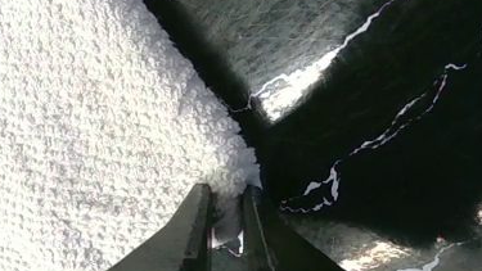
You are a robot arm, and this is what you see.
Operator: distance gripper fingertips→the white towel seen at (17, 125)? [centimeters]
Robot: Approx. 8.1 centimetres.
